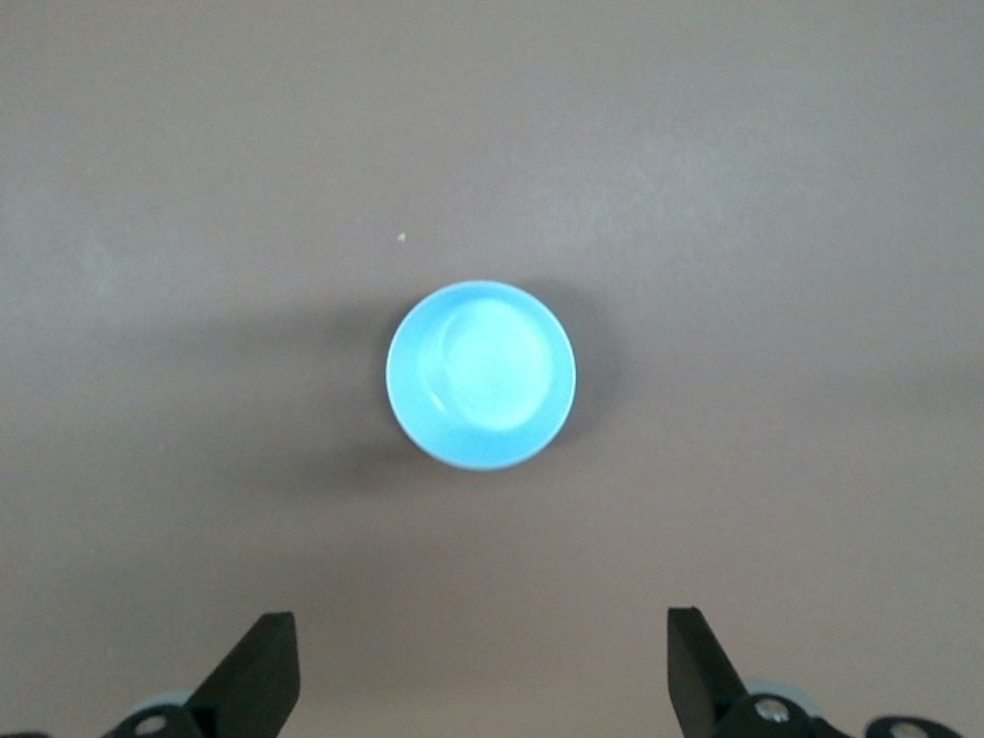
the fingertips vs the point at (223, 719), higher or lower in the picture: higher
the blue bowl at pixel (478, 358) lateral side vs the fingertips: left
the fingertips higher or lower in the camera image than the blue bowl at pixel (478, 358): lower
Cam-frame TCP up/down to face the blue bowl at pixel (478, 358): up
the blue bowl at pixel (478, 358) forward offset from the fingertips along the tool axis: 28.9 centimetres
